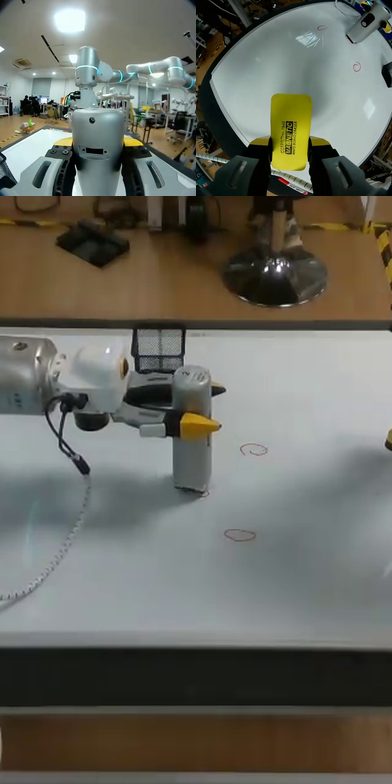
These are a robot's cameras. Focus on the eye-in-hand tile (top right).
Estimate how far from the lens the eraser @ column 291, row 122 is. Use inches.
Approximately 3.5 inches.
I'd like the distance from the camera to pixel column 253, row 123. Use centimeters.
I'd estimate 17.8 centimeters.
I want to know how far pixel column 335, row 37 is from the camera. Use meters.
0.188 meters or so.
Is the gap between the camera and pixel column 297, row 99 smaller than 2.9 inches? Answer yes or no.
no
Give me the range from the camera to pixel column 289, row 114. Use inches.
It's about 3.6 inches away.
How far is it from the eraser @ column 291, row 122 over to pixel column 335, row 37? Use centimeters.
I get 26.2 centimeters.
